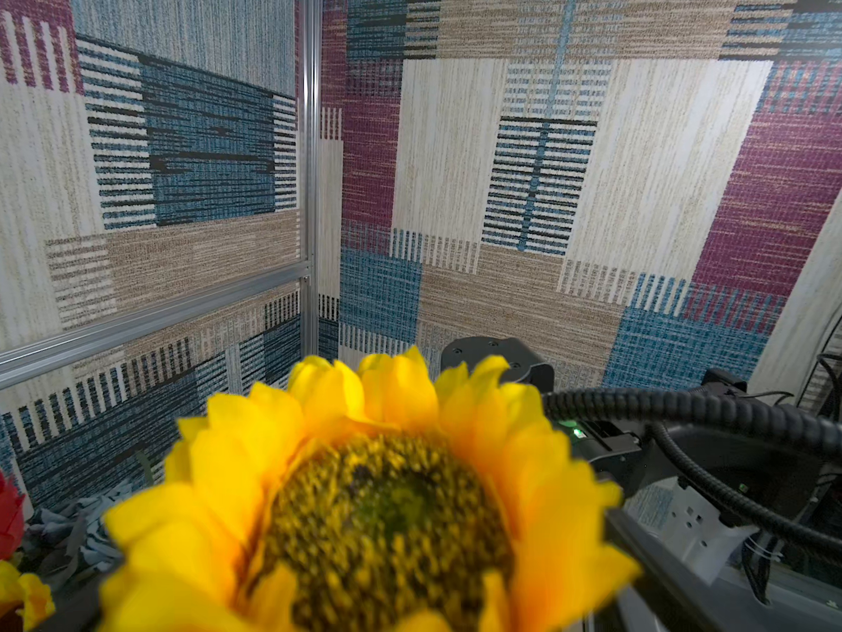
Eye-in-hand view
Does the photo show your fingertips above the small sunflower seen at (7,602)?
Yes.
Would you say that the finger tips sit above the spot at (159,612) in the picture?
Yes.
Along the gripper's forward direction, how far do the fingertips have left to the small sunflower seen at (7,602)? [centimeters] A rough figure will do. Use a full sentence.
Along the gripper's pointing direction, the small sunflower seen at (7,602) lies ahead of the fingertips by 4 cm.
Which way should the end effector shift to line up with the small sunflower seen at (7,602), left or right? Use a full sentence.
Relative to the gripper, the small sunflower seen at (7,602) is on the left.
